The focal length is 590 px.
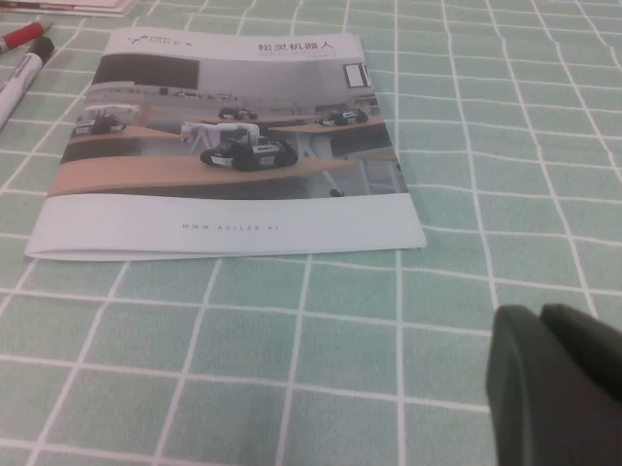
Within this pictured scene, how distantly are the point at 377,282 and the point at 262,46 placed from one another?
0.293m

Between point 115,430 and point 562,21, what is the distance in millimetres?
553

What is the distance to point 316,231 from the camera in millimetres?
331

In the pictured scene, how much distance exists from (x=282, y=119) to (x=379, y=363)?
0.216 m

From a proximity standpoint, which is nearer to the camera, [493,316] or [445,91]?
[493,316]

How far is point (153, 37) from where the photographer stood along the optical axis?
50.9cm

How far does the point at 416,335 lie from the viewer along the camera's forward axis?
0.278m

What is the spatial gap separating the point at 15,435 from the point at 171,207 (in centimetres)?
14.8

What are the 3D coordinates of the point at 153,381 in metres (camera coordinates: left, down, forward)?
(0.065, 0.062, 0.257)

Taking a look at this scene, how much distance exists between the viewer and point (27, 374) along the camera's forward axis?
0.851 feet

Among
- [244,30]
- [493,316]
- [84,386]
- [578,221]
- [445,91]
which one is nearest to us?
[84,386]

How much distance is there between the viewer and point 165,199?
34.6 cm

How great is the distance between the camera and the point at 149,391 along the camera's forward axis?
25.3cm

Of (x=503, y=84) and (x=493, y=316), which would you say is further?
(x=503, y=84)

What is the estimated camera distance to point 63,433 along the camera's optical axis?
0.238 metres

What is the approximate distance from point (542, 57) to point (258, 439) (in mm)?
429

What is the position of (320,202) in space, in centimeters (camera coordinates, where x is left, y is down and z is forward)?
(-1.0, -2.2, 35.1)

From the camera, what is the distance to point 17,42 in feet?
1.690

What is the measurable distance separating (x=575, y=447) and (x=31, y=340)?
25.9cm

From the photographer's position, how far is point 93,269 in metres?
0.308

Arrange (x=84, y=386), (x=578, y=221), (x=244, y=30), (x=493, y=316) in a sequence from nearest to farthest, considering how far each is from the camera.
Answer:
(x=84, y=386)
(x=493, y=316)
(x=578, y=221)
(x=244, y=30)

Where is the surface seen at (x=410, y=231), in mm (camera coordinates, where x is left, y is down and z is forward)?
(-61, -5, 332)

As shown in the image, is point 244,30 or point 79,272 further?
point 244,30
